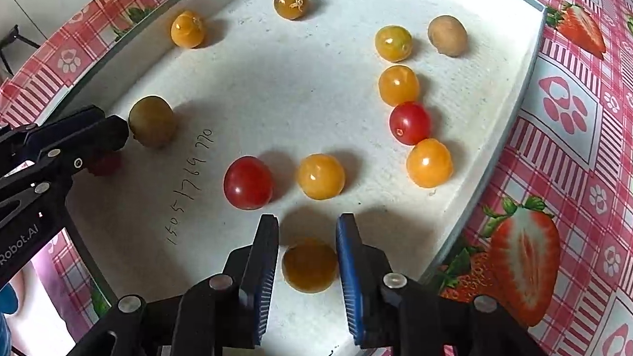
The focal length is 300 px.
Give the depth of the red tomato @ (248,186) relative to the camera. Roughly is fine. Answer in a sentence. The red tomato @ (248,186) is at a depth of 5 in.
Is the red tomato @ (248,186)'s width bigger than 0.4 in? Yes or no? Yes
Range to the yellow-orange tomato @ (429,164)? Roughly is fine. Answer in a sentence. Along the camera's viewing axis, the yellow-orange tomato @ (429,164) is 5 in out.
